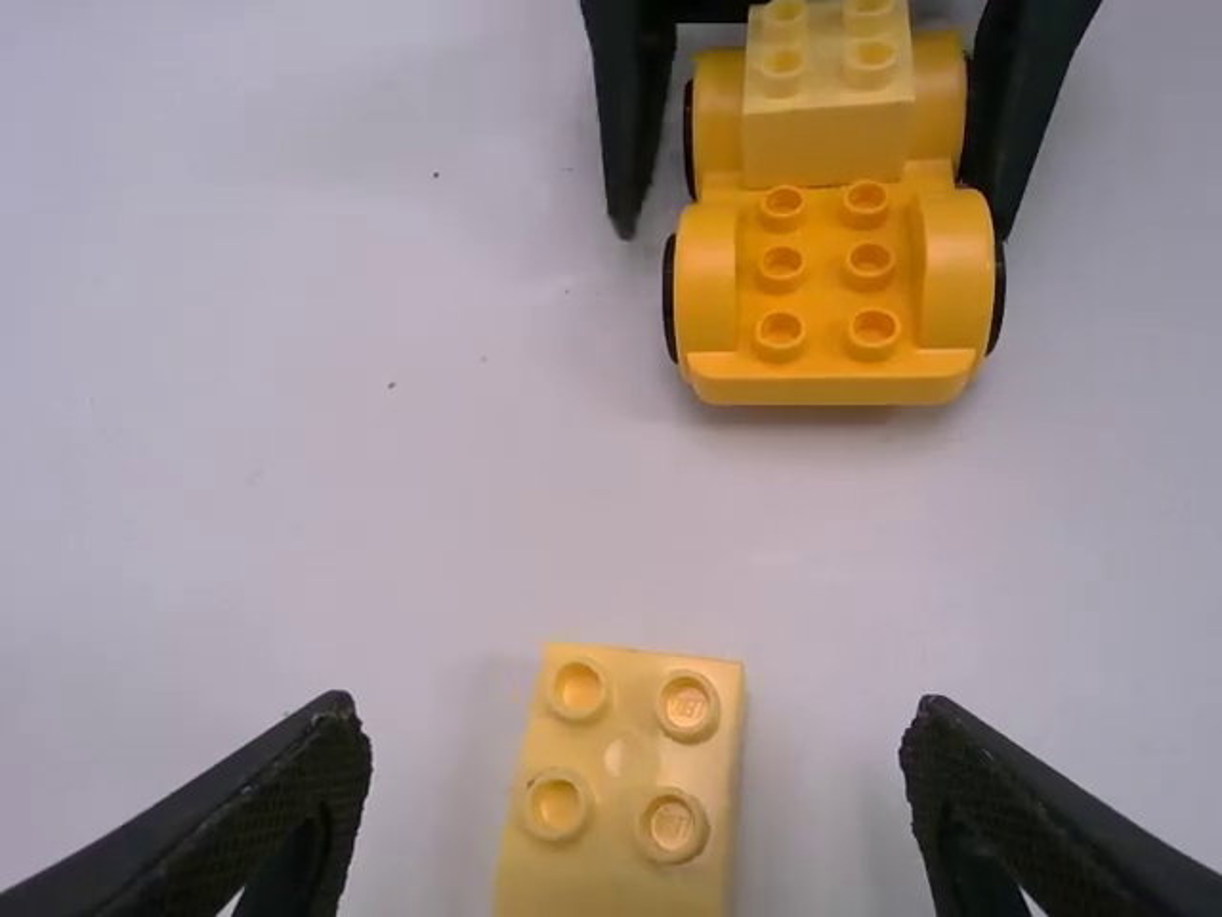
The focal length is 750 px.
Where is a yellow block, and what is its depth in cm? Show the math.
Pixel: (625, 784)
Opposite edges: (517, 779), (736, 793)
Apparent size = √((736 − 517)² + (793 − 779)²) = 219 px
True size ≈ 3.2 cm
Depth = focal length × true size / apparent size = 750 × 3.2 / 219 = 11.0 cm
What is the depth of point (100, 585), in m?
0.166
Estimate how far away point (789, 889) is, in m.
0.117
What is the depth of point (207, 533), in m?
0.167
